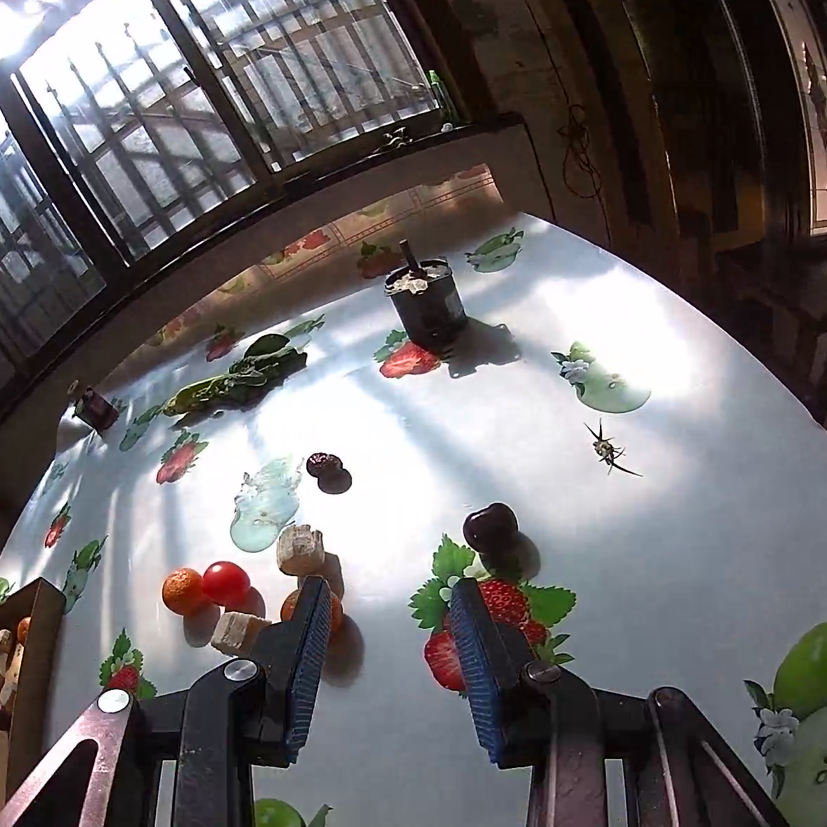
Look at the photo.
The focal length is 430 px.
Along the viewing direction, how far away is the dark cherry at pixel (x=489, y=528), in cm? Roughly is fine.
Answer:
Approximately 20 cm.
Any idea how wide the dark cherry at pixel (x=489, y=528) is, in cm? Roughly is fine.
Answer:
Approximately 3 cm.
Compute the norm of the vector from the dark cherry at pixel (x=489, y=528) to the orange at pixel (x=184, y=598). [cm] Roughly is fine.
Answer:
Approximately 20 cm.
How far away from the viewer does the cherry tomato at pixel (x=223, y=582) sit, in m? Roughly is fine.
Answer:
Approximately 0.25 m.
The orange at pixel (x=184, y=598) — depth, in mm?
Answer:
Approximately 255 mm.
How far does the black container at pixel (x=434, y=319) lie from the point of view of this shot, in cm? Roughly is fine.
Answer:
Approximately 35 cm.
